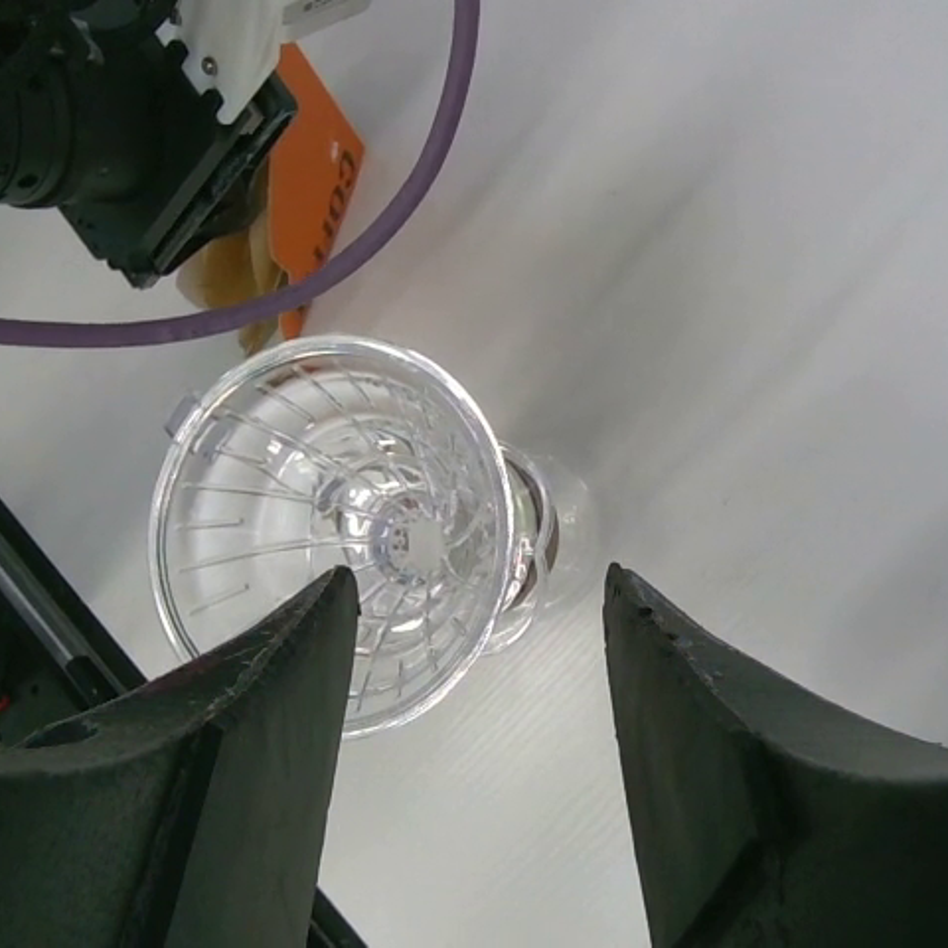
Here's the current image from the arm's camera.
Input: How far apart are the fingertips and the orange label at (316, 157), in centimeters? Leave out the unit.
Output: 30.1
